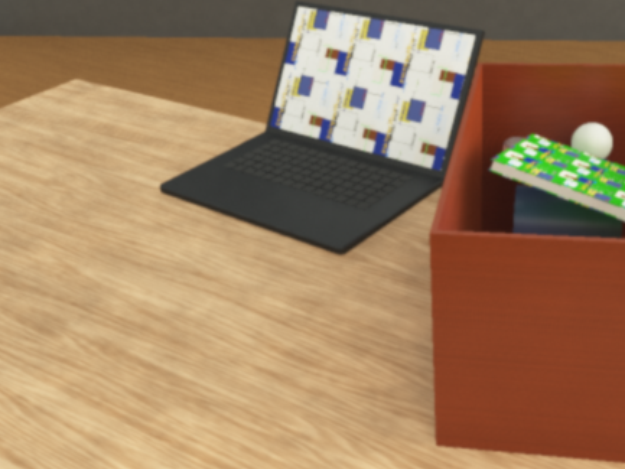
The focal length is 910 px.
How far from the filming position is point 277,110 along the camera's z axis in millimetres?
1437

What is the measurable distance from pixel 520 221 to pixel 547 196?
0.133ft

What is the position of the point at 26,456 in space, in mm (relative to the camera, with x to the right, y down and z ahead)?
(-261, 204, 850)

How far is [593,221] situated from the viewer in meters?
0.939

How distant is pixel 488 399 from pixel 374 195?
49.8 cm

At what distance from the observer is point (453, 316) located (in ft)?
2.400

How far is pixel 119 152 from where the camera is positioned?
1.455 metres

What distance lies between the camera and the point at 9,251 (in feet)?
3.933

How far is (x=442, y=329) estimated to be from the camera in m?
0.741

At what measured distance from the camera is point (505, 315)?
0.718 meters

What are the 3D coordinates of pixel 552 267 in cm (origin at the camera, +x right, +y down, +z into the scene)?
(18.5, 2.6, 68.6)

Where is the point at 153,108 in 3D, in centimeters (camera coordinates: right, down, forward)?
(-27.6, -21.9, 161.0)

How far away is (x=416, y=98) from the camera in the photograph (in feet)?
4.202

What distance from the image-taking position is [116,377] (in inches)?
37.09
